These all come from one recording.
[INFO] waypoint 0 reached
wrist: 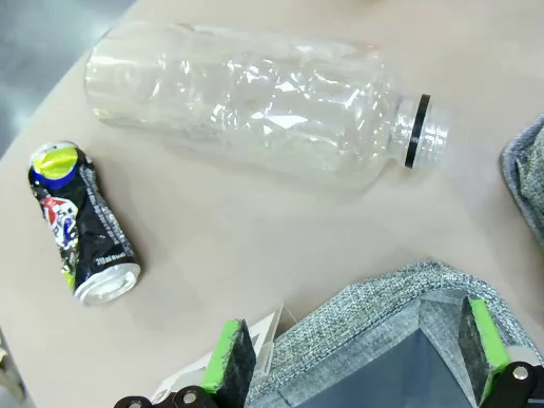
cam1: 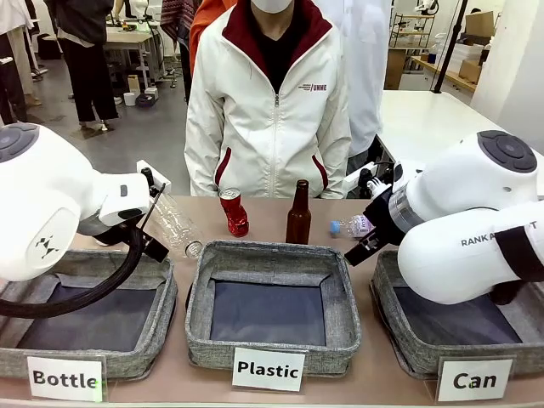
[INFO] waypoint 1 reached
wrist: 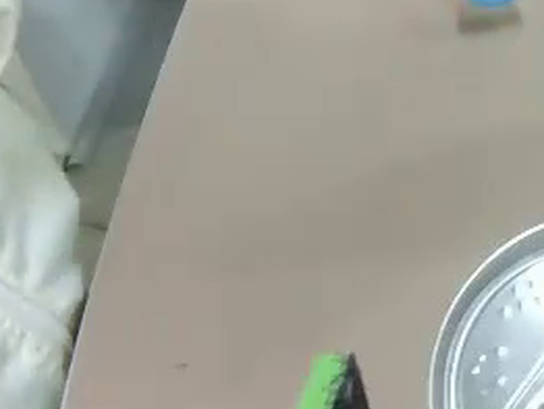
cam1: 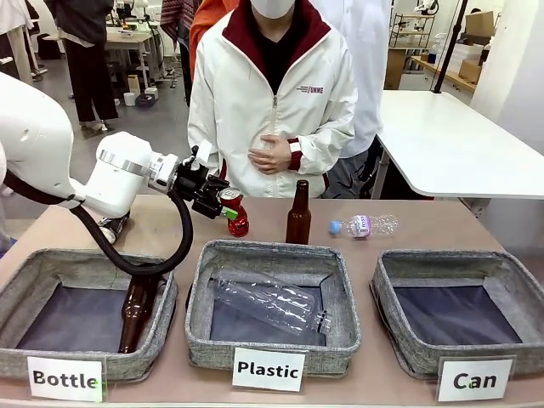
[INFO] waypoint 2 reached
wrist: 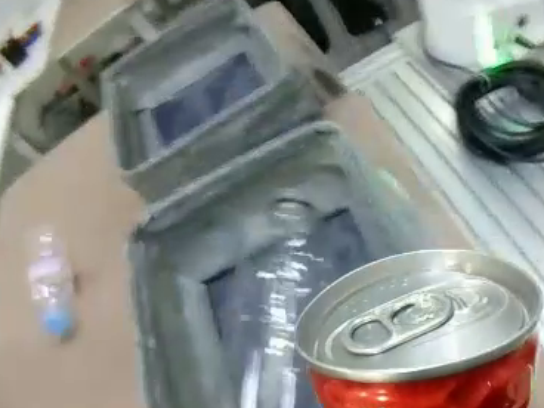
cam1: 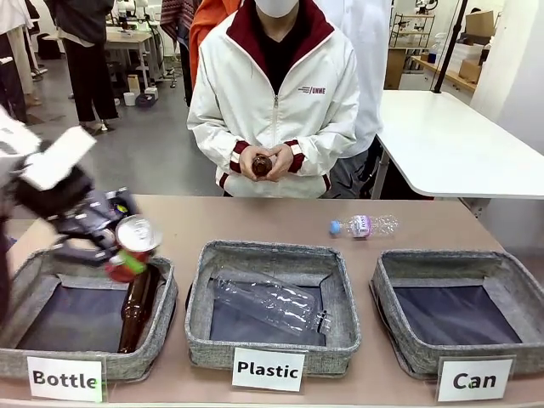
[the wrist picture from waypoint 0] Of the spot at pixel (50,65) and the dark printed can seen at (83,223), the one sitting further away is the spot at pixel (50,65).
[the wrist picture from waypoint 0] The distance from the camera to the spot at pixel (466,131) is 8.9 inches.
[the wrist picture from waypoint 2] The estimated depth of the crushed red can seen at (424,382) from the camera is 3.5 inches.
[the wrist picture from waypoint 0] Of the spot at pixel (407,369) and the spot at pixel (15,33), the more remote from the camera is the spot at pixel (15,33).
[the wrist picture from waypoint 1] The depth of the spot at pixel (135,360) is 10.8 inches.
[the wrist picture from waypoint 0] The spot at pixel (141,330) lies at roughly 11.1 inches from the camera.
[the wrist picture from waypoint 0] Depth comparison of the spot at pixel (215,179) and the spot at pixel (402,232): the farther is the spot at pixel (215,179).
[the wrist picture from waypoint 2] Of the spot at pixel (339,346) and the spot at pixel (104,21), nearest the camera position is the spot at pixel (339,346).
